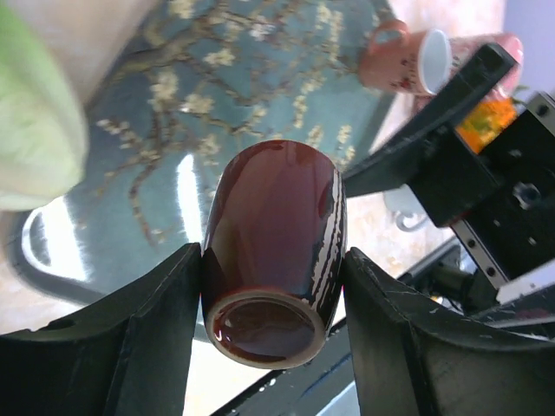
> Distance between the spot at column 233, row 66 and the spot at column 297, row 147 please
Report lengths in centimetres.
approximately 21.0 centimetres
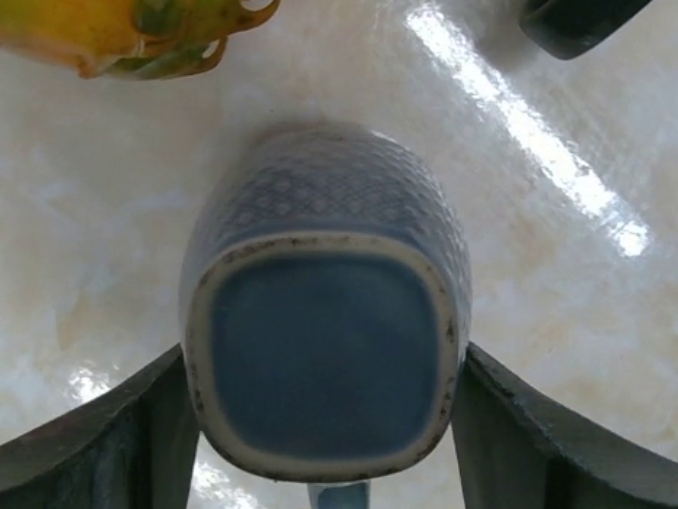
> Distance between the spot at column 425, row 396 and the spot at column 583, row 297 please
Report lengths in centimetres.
approximately 10.5 centimetres
